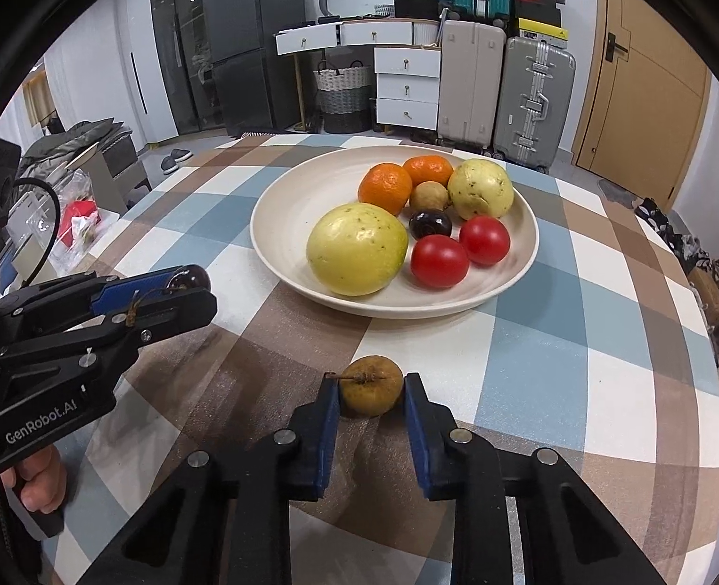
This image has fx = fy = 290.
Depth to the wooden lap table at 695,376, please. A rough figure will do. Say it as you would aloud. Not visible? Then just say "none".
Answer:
none
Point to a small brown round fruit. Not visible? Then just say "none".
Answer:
371,396
